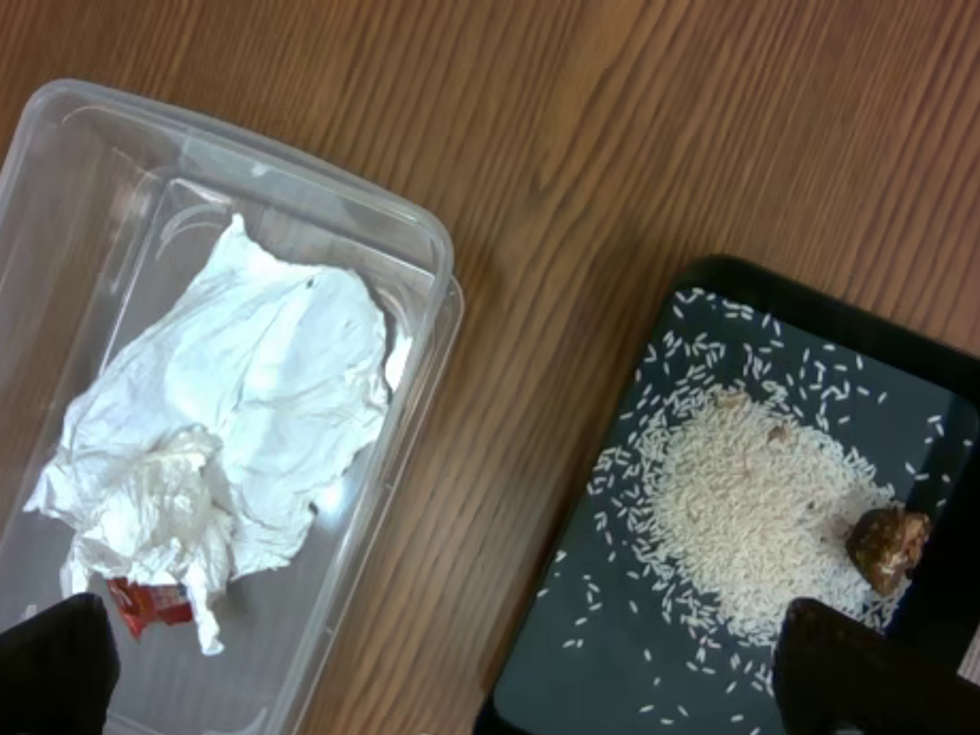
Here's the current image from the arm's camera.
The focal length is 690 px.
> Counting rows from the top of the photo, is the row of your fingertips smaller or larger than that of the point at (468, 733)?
The row number is smaller for the fingertips.
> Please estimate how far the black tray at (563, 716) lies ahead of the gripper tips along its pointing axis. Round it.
Approx. 7 in.
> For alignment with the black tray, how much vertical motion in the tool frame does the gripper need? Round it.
Go 10 in down.
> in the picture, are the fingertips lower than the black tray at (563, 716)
No.
